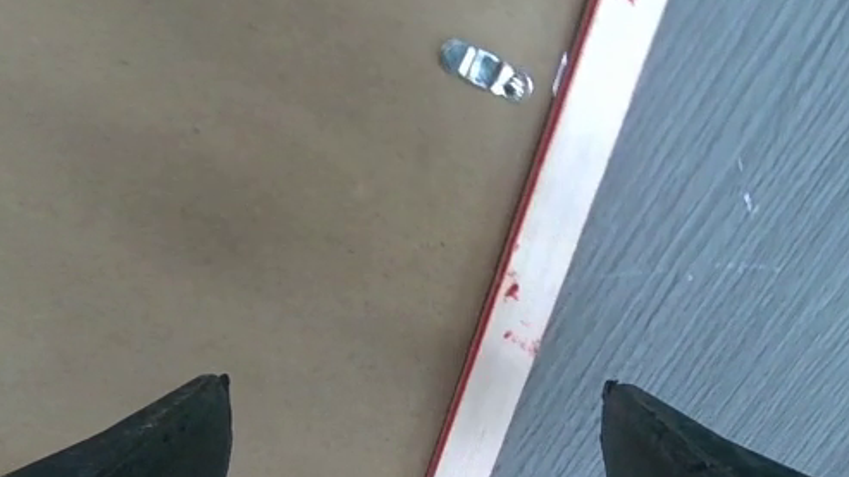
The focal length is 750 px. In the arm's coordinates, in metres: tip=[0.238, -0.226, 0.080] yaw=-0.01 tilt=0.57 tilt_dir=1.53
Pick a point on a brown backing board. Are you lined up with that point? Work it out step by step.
Brown backing board: at (105, 162)
Spot straight below the gripper: (412, 302)
Offset right in the picture ≈ -0.079 m
Offset up in the picture ≈ 0.039 m
Picture right, in the arm's axes = (cos(yaw), sin(yaw)) = (cos(-0.01), sin(-0.01)) = (1.000, -0.010)
Picture up, in the arm's axes = (-sin(yaw), cos(yaw)) = (0.010, 1.000)
Move = offset right * picture right + offset up * picture up = -0.079 * (1.000, -0.010) + 0.039 * (0.010, 1.000) = (-0.079, 0.040) m
Target = tip + move = (0.238, -0.226) + (-0.079, 0.040) = (0.159, -0.186) m
Length of the move = sqrt((-0.079)^2 + 0.040^2) = 0.089 m
Lined up (within 0.02 m)? 0.089 >= 0.02, so no
